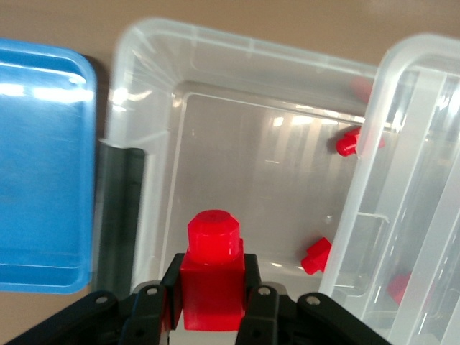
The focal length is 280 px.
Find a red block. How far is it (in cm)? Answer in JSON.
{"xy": [213, 264], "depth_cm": 13.6}
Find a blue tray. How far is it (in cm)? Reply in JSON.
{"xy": [47, 82], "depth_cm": 36.1}
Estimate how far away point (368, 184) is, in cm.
24.1
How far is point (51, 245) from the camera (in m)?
0.408
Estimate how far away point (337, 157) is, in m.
0.420
